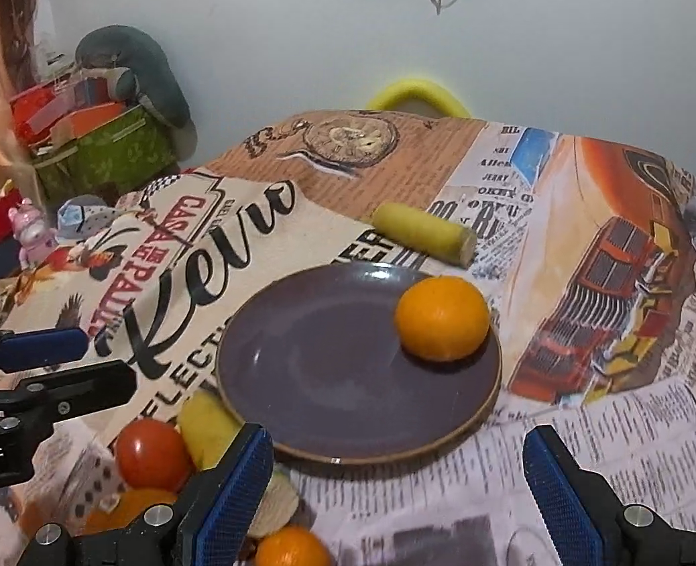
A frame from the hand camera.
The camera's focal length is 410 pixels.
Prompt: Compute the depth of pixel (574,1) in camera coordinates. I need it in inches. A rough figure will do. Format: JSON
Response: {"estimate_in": 34}

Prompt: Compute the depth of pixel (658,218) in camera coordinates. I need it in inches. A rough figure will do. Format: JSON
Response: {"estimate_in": 15}

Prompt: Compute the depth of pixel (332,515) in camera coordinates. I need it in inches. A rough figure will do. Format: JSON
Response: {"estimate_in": 8}

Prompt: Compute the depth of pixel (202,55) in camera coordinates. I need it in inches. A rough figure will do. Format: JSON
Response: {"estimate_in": 52}

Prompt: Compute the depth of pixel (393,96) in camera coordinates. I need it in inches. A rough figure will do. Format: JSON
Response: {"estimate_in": 48}

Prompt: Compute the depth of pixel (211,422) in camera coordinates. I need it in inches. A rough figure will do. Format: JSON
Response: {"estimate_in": 9}

